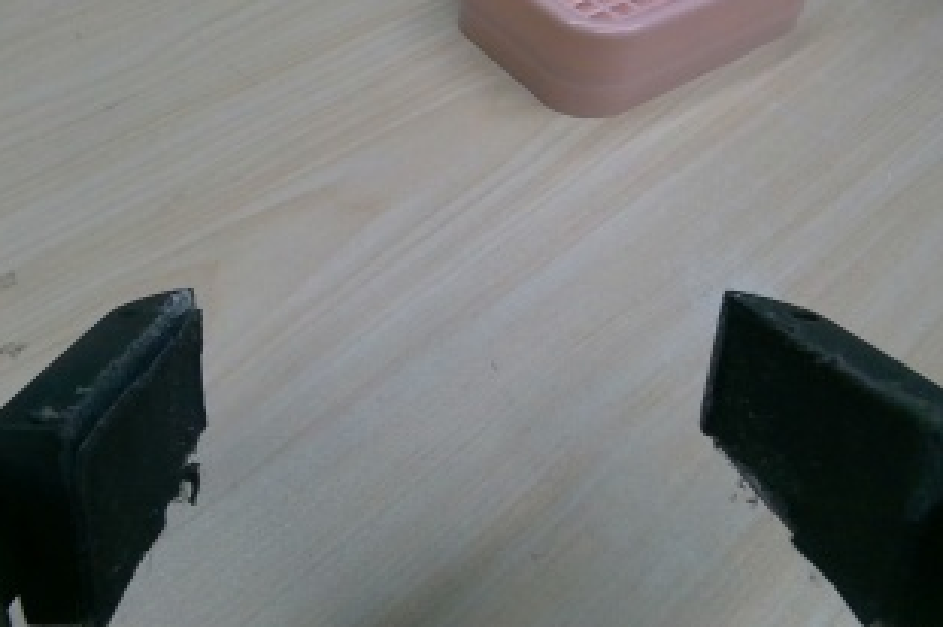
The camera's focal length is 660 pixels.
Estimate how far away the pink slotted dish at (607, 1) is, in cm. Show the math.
Real size ≈ 12.8 cm
Edge pixels: (462, 19), (795, 19)
Size in the image = 795 − 462 = 333 px
Depth = focal length × real size ÷ size in the image = 660 × 12.8 ÷ 333 = 25.4 cm
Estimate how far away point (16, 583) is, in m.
0.07
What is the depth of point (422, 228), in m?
0.21
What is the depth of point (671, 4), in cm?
21.5
